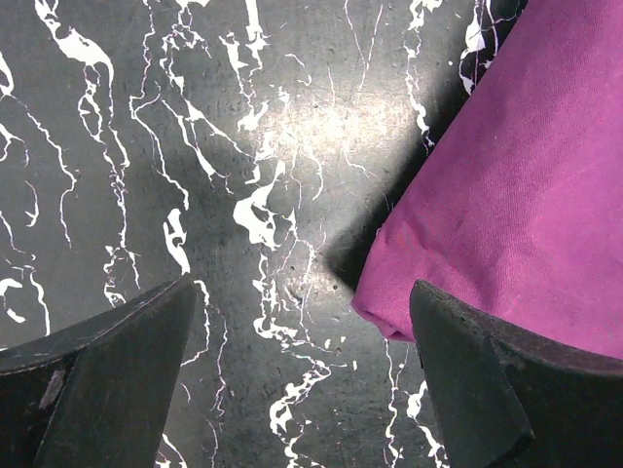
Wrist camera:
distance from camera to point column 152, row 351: 0.109 m.
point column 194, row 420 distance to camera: 0.273 m.
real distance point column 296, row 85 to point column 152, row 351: 0.186 m.
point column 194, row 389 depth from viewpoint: 0.268 m.
